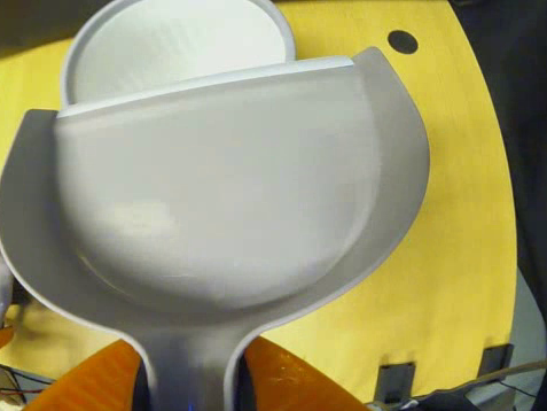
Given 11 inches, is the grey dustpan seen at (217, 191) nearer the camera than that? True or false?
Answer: True.
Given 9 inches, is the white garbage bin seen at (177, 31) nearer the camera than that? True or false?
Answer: False.
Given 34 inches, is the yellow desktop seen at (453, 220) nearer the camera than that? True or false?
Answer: True.
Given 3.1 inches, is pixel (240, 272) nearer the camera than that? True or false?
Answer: False.
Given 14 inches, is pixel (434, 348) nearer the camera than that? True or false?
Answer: False.
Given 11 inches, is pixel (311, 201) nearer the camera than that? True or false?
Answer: True.
